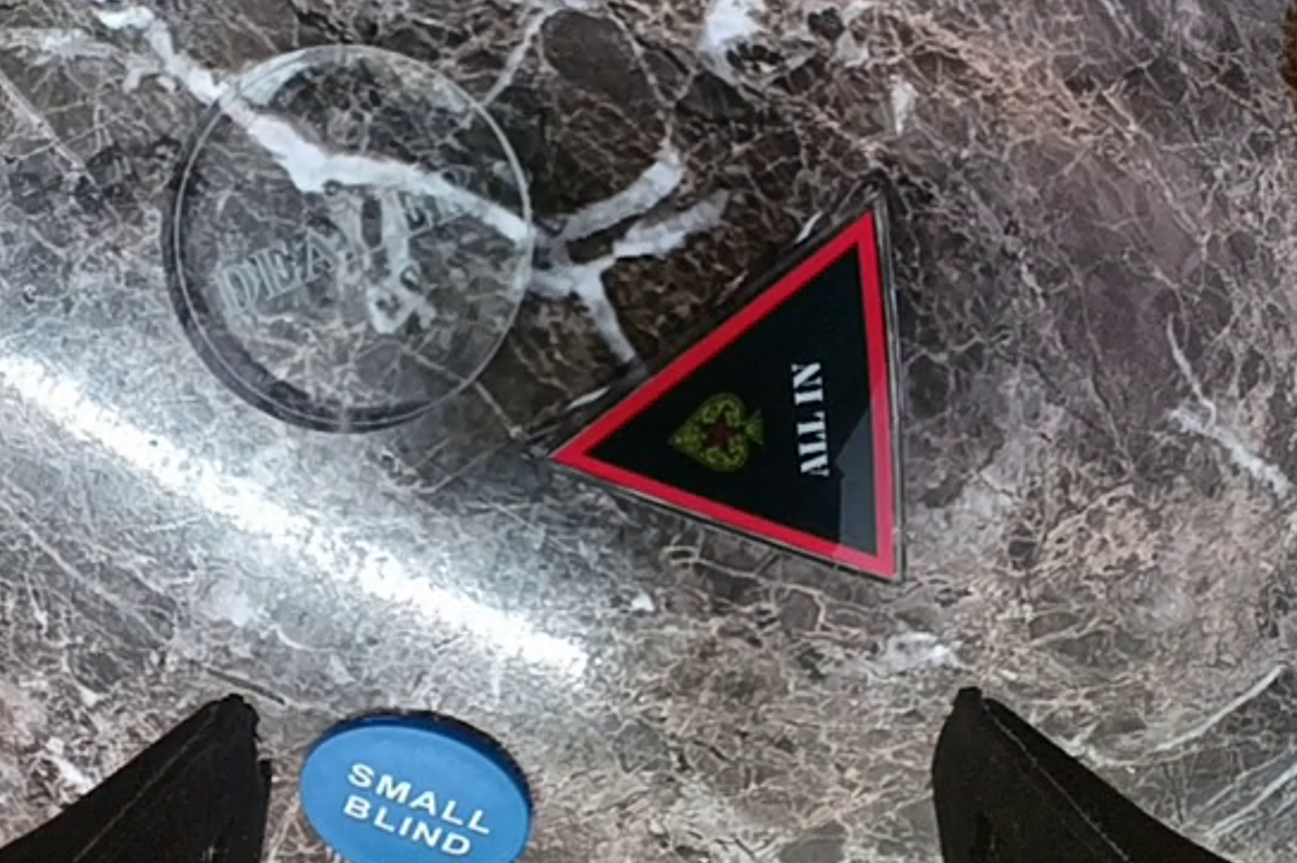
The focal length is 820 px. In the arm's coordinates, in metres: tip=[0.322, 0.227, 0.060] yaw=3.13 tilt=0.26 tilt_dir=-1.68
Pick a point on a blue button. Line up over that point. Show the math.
Blue button: at (416, 797)
Going straight down, the gripper lands at: (594, 592)
Offset right in the picture ≈ -0.036 m
Offset up in the picture ≈ -0.047 m
Picture right, in the arm's axes = (cos(yaw), sin(yaw)) = (cos(3.13), sin(3.13)) = (-1.000, 0.012)
Picture up, in the arm's axes = (-sin(yaw), cos(yaw)) = (-0.012, -1.000)
Move = offset right * picture right + offset up * picture up = -0.036 * (-1.000, 0.012) + (-0.047) * (-0.012, -1.000) = (0.037, 0.047) m
Target = tip + move = (0.322, 0.227) + (0.037, 0.047) = (0.359, 0.274) m
Distance to move = sqrt(0.037^2 + 0.047^2) = 0.060 m
Lined up to begin with (within 0.02 m)? 0.060 >= 0.02, so no
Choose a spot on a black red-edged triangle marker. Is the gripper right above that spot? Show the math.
Black red-edged triangle marker: at (759, 432)
Going straight down, the gripper lands at: (594, 592)
Offset right in the picture ≈ 0.026 m
Offset up in the picture ≈ 0.032 m
Picture right, in the arm's axes = (cos(yaw), sin(yaw)) = (cos(3.13), sin(3.13)) = (-1.000, 0.012)
Picture up, in the arm's axes = (-sin(yaw), cos(yaw)) = (-0.012, -1.000)
Move = offset right * picture right + offset up * picture up = 0.026 * (-1.000, 0.012) + 0.032 * (-0.012, -1.000) = (-0.026, -0.032) m
Target = tip + move = (0.322, 0.227) + (-0.026, -0.032) = (0.296, 0.195) m
Distance to move = sqrt((-0.026)^2 + (-0.032)^2) = 0.041 m
Lined up (within 0.02 m)? 0.041 >= 0.02, so no
